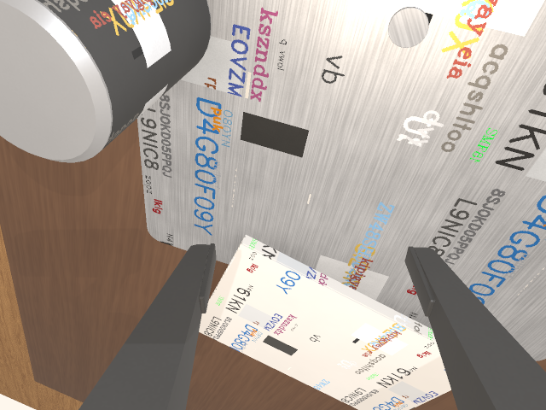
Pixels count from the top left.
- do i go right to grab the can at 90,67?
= no
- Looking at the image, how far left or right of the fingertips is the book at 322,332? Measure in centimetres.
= 3.4 right
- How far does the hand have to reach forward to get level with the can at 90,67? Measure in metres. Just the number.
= 0.061
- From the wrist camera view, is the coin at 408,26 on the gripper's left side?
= no
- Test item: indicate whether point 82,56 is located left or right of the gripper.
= left
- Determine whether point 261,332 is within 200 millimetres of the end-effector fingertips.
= no
